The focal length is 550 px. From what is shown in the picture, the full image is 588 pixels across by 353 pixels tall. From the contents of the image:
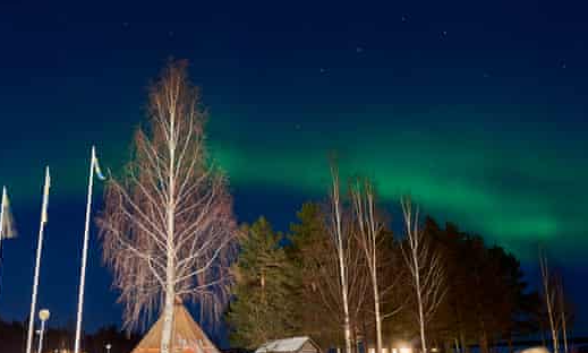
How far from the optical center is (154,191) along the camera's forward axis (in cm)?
2005

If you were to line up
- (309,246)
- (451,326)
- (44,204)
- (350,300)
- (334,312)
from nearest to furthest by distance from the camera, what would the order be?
(44,204), (350,300), (334,312), (309,246), (451,326)

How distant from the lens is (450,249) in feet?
174

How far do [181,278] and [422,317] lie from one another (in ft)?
53.8

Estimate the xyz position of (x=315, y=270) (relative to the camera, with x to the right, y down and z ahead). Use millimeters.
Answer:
(1344, 6052, 34761)

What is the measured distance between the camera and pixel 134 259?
61.9 ft

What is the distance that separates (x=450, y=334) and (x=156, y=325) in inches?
1264

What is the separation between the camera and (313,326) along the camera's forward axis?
139ft

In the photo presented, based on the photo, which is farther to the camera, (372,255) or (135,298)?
(372,255)

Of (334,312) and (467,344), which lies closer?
(334,312)

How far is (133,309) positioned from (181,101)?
795 centimetres

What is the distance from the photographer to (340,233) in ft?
90.7

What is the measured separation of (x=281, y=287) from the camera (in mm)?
45265

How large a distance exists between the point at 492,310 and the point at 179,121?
138ft

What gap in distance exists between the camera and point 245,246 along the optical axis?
4640 centimetres

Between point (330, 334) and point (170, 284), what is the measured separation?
27.6 metres

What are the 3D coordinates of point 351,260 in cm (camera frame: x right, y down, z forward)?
(316, 471, 3038)

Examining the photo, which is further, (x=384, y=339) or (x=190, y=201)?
(x=384, y=339)

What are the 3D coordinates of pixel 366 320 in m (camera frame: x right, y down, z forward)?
(5.42, 10.90, 41.03)

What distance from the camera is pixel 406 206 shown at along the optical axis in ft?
113

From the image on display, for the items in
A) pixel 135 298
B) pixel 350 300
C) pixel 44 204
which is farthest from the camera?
pixel 350 300

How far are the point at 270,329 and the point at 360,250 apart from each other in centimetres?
1660

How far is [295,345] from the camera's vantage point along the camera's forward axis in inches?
1220
